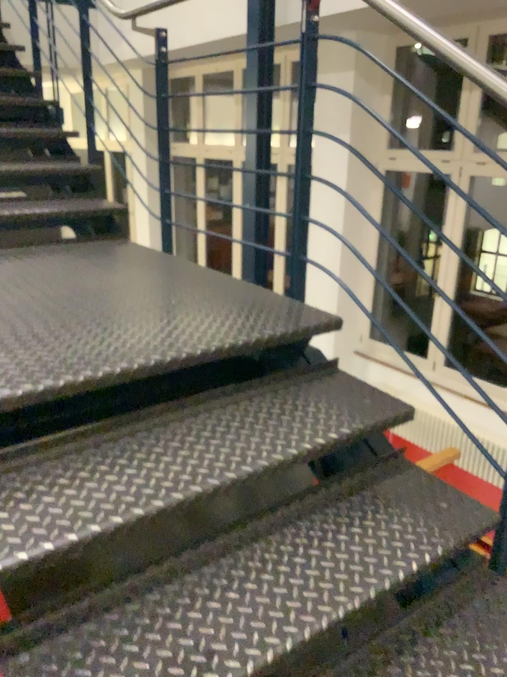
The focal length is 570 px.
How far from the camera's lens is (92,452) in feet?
4.29

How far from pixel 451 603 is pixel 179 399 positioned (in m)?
0.87

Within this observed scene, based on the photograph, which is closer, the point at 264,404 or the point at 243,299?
the point at 264,404

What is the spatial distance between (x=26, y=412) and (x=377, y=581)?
0.96 m

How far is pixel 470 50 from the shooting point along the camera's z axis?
4.29 m

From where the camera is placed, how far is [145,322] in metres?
1.65

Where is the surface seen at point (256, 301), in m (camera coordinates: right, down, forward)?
(0.01, -0.10, 1.87)

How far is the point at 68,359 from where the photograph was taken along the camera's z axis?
1.38 m

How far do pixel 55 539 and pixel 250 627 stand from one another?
40cm

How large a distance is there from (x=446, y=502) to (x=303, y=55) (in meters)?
1.39

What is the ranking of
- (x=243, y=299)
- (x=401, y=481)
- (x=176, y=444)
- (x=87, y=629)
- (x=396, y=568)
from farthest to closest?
(x=243, y=299) > (x=401, y=481) > (x=176, y=444) > (x=396, y=568) > (x=87, y=629)

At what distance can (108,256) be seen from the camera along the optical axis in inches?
99.6

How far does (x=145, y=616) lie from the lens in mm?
1076

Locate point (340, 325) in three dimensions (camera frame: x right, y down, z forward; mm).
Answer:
(284, -19, 1830)

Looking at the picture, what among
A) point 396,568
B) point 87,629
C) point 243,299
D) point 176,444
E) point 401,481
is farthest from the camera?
point 243,299

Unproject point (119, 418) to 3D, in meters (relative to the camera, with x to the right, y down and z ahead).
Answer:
(-0.36, 0.23, 1.53)

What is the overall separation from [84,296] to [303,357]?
0.76 meters

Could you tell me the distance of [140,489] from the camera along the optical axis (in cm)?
116

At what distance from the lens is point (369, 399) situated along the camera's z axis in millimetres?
1609

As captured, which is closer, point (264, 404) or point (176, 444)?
point (176, 444)

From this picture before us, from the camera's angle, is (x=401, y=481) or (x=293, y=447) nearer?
(x=293, y=447)

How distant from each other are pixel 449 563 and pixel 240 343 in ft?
2.58

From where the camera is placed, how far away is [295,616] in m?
1.08
